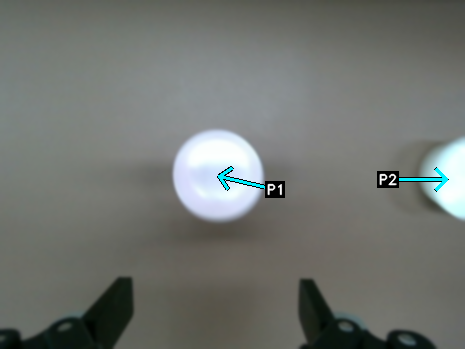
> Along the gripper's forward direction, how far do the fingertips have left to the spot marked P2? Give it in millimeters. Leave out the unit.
241
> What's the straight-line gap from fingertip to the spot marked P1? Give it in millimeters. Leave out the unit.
258
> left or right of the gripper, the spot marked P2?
right
